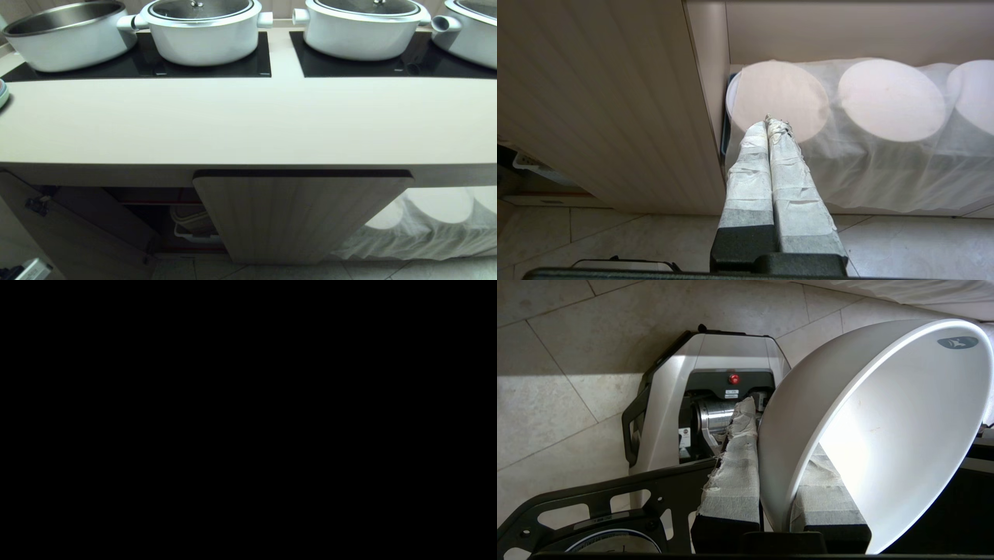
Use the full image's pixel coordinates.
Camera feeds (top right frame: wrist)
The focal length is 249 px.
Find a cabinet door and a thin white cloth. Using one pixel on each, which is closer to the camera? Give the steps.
Cabinet door: at (606, 109), depth ≈ 37.7 cm
Thin white cloth: at (885, 164), depth ≈ 56.1 cm
Depths: 37.7 < 56.1
Closer: cabinet door
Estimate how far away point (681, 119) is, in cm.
39.6
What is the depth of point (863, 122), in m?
0.551
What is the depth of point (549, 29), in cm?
25.9
